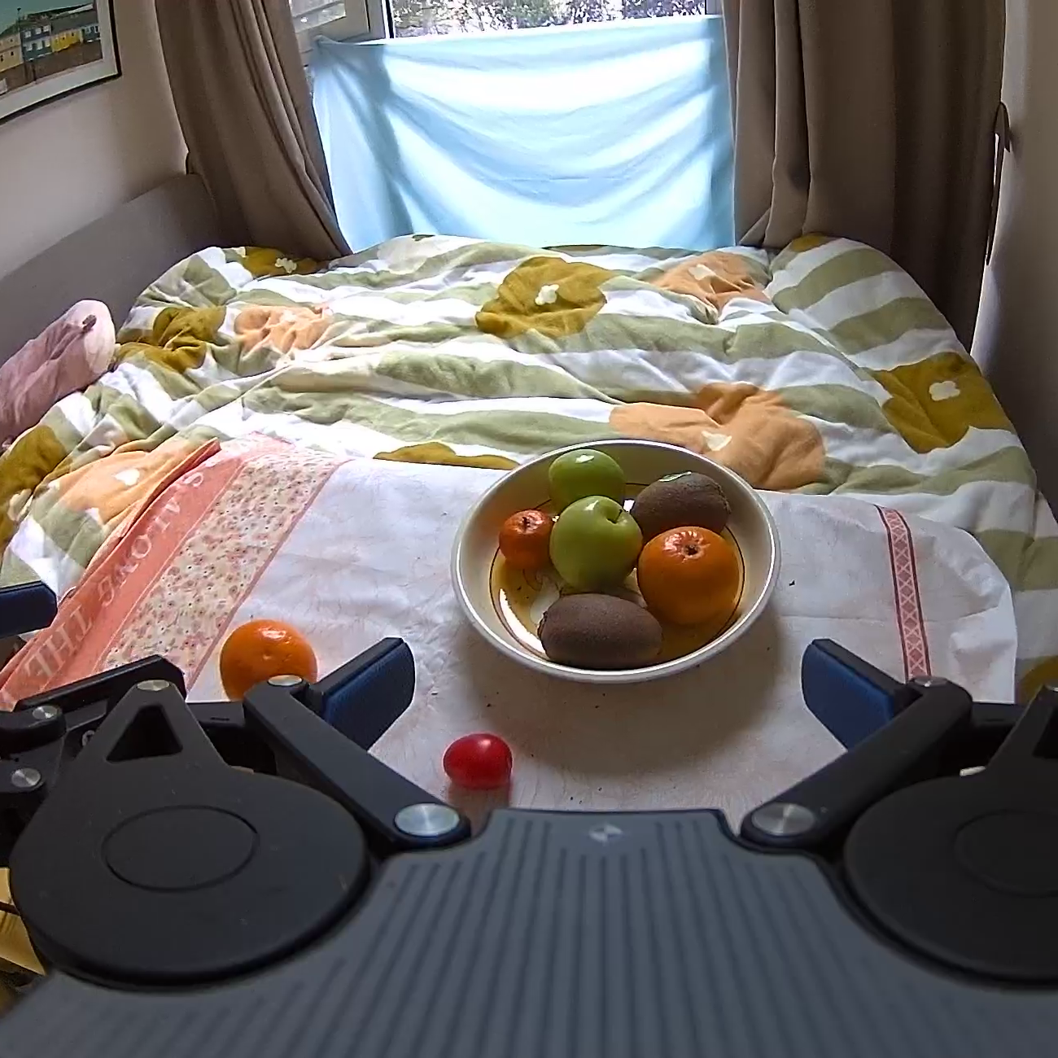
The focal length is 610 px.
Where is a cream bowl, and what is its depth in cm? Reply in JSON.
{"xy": [645, 461], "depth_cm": 44.1}
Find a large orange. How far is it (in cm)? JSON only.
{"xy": [691, 570], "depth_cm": 33.0}
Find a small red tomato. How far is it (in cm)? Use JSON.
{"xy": [478, 762], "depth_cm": 27.8}
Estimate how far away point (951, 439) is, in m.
0.726
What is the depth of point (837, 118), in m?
0.967
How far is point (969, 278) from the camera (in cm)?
116.1
